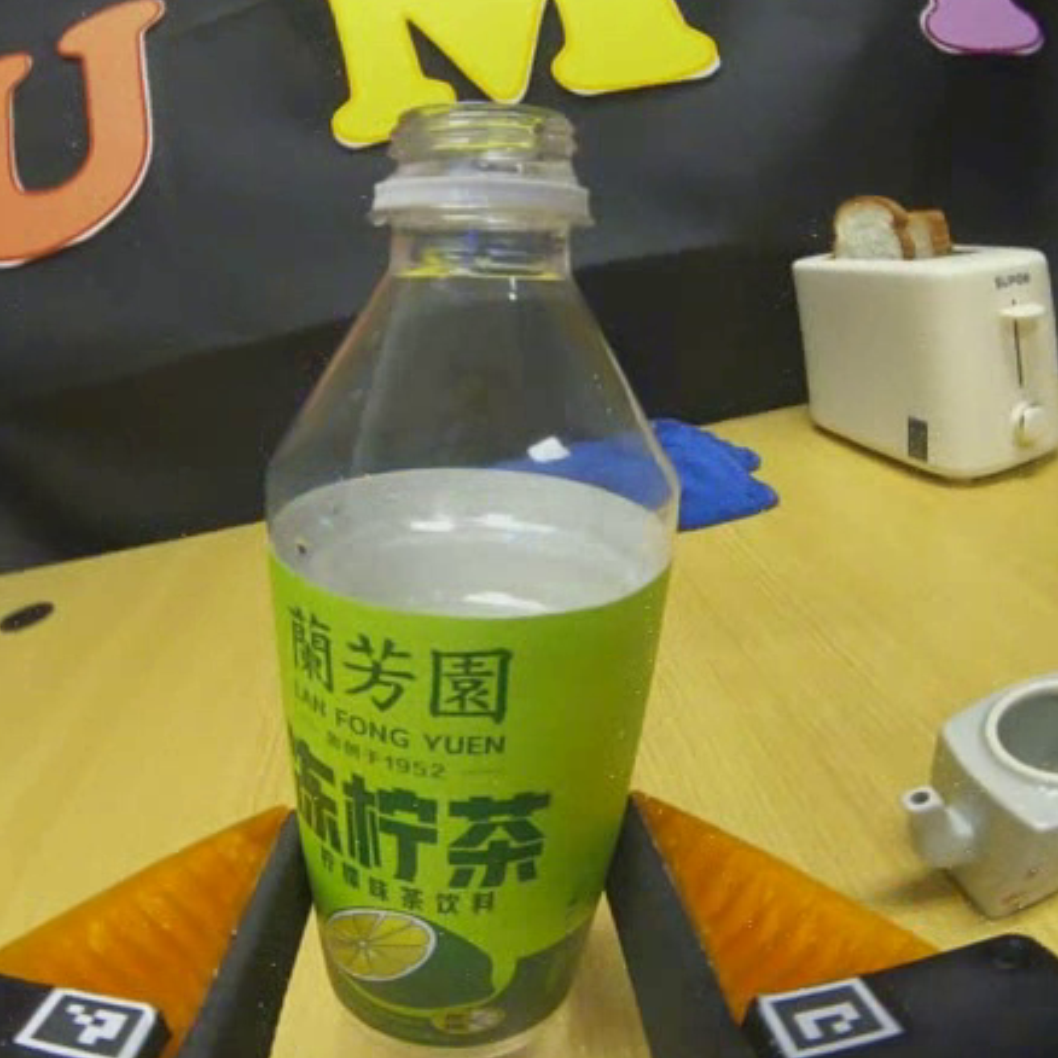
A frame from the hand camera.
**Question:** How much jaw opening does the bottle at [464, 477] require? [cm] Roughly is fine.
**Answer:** 5 cm.

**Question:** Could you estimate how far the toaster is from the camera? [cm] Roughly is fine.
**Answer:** 40 cm.

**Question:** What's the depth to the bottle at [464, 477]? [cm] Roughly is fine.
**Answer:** 9 cm.

